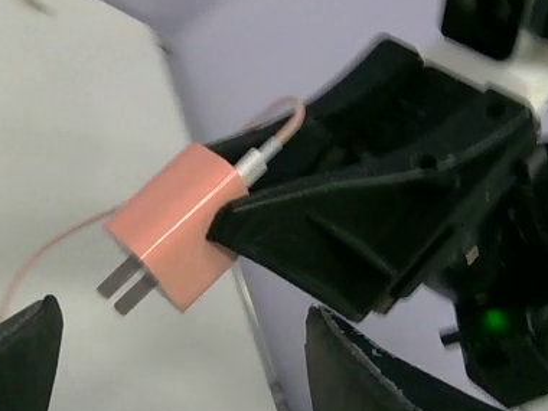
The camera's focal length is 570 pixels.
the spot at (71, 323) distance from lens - 53.3 cm
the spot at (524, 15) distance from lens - 23.8 cm
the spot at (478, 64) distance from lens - 25.4 cm
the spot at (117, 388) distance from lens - 55.2 cm
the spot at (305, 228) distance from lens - 19.3 cm
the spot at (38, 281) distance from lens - 51.8 cm
